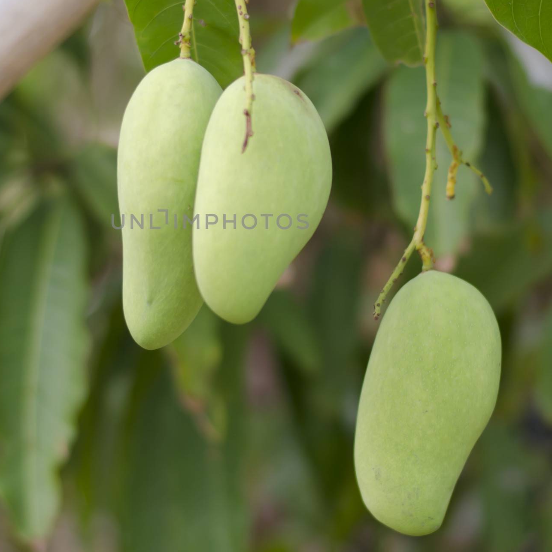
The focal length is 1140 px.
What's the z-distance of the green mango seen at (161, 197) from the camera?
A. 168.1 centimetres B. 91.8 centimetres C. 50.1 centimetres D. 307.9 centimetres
C
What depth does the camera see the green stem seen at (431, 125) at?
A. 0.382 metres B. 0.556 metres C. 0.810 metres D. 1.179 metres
B
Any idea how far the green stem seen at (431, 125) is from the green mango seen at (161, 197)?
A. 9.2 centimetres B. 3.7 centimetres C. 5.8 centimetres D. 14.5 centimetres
D
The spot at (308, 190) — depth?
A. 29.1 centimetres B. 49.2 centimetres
B
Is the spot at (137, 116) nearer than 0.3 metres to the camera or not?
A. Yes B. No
B
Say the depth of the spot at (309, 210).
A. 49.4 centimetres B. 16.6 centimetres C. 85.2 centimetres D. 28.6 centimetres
A
